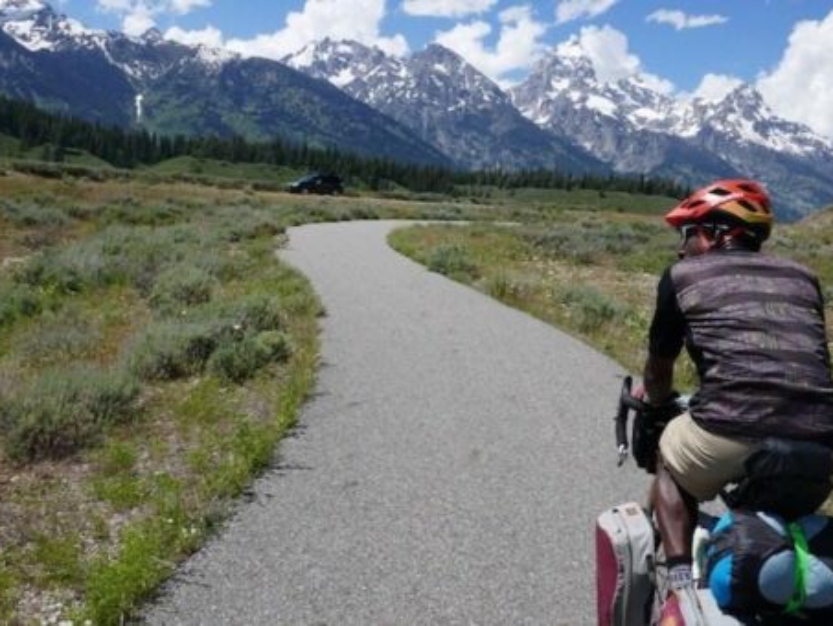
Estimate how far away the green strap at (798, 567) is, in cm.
288.3
